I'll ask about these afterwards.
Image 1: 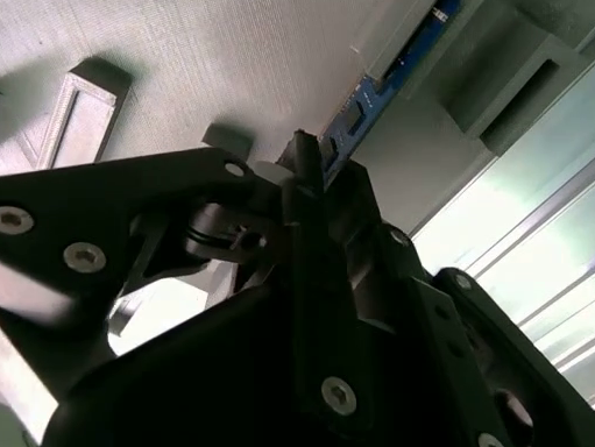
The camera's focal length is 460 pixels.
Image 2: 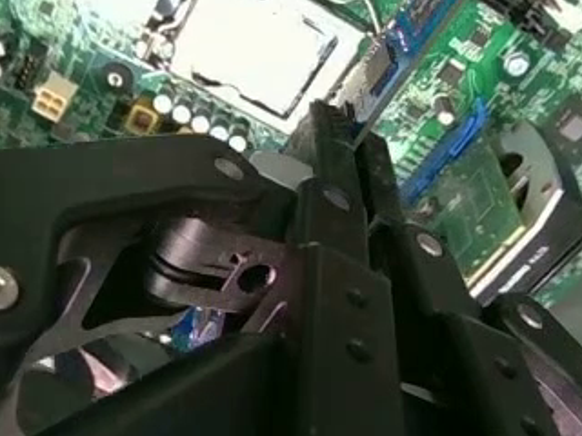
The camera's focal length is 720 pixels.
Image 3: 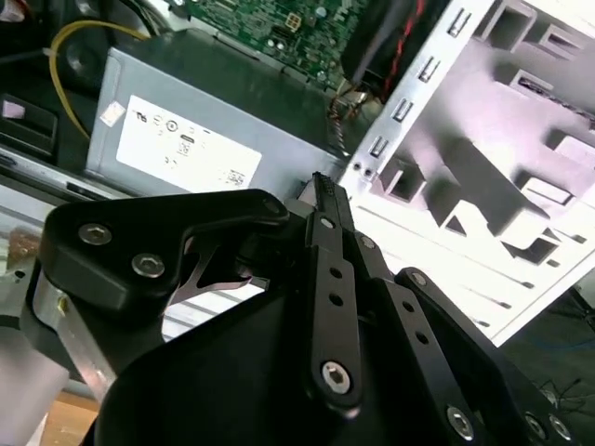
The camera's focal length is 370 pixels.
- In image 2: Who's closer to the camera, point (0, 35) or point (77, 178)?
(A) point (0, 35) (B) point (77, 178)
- B
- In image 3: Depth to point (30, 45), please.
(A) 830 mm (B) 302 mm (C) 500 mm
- B
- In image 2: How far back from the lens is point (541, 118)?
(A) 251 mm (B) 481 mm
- A
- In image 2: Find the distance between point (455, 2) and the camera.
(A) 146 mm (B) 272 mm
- A
